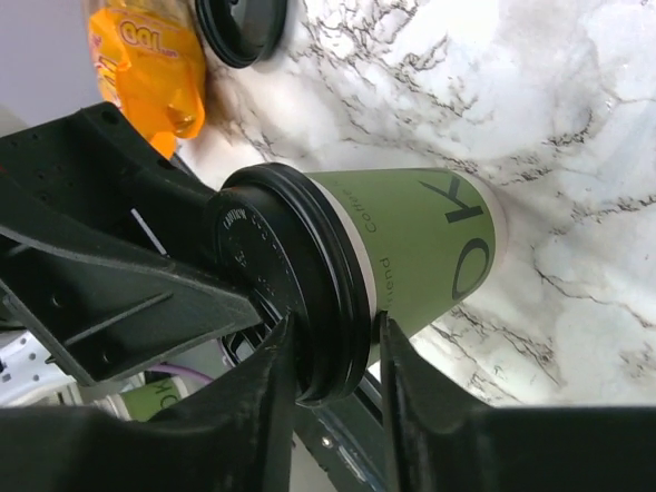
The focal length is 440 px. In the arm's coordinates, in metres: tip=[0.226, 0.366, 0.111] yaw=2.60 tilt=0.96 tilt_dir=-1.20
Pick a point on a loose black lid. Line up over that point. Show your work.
Loose black lid: at (240, 22)
Going straight down, the gripper lands at: (480, 270)
Gap right in the image ≈ -0.216 m
Gap up in the image ≈ 0.132 m
Image right, in the arm's axes = (cos(yaw), sin(yaw)) = (cos(2.60), sin(2.60)) = (-0.857, 0.516)
Image up, in the arm's axes = (-sin(yaw), cos(yaw)) = (-0.516, -0.857)
Move = gap right × image right + gap up × image up = -0.216 × (-0.857, 0.516) + 0.132 × (-0.516, -0.857) = (0.117, -0.225) m
New position = tip + move = (0.226, 0.366) + (0.117, -0.225) = (0.343, 0.141) m
Distance to move = √(0.117² + (-0.225)²) = 0.254 m
Lined up before the move (within 0.02 m)? 0.254 ≥ 0.02, so no
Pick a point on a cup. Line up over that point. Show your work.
Cup: at (423, 239)
Going straight down, the gripper lands at: (480, 270)
Gap right in the image ≈ 0.005 m (measured in the arm's xy plane; from this camera angle, the point appears left of the landing spot)
Gap up in the image ≈ 0.025 m
Image right, in the arm's axes = (cos(yaw), sin(yaw)) = (cos(2.60), sin(2.60)) = (-0.857, 0.516)
Image up, in the arm's axes = (-sin(yaw), cos(yaw)) = (-0.516, -0.857)
Move = gap right × image right + gap up × image up = 0.005 × (-0.857, 0.516) + 0.025 × (-0.516, -0.857) = (-0.017, -0.019) m
New position = tip + move = (0.226, 0.366) + (-0.017, -0.019) = (0.209, 0.347) m
Distance to move = √((-0.017)² + (-0.019)²) = 0.025 m
Lined up before the move (within 0.02 m)? 0.025 ≥ 0.02, so no
